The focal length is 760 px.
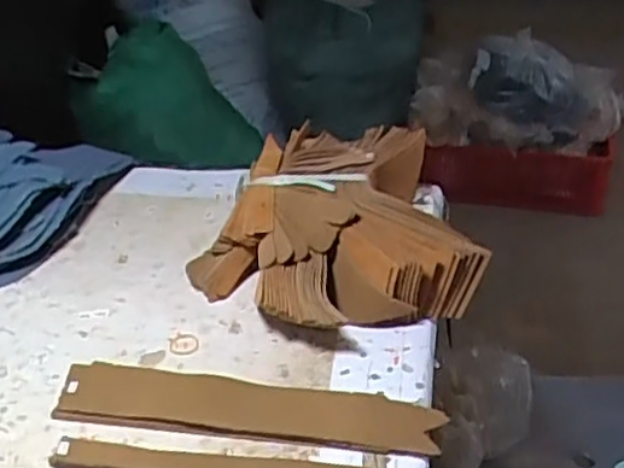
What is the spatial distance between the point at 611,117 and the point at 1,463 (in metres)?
2.010

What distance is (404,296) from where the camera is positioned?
1.744 ft

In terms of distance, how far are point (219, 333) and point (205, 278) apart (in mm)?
59

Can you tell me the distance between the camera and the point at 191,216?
2.231ft

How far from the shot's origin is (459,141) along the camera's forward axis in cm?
207.3

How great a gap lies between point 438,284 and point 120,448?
238 millimetres

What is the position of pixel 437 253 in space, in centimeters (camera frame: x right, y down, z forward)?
(8.8, 1.4, 53.4)

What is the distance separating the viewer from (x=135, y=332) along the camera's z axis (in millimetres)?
557

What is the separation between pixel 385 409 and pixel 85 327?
0.759ft

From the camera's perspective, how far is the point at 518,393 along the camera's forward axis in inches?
33.73

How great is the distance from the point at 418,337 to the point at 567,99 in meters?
1.657

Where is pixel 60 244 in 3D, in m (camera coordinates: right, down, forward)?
(-0.207, 0.008, 0.635)

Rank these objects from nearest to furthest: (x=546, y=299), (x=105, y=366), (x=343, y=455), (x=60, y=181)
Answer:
(x=343, y=455) → (x=105, y=366) → (x=60, y=181) → (x=546, y=299)

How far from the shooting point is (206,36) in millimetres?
2055

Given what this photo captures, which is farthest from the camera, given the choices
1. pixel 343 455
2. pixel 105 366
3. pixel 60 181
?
pixel 60 181

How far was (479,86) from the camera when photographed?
193.2 centimetres

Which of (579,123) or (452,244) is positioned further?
(579,123)

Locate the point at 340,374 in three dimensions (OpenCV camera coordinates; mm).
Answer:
(19, 94, 510)

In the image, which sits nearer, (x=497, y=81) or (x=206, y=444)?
(x=206, y=444)

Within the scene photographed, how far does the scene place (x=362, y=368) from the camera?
0.514 metres

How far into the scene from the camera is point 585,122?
204.1 cm

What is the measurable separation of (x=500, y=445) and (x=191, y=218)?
16.76 inches

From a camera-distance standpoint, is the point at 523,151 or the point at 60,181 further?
the point at 523,151
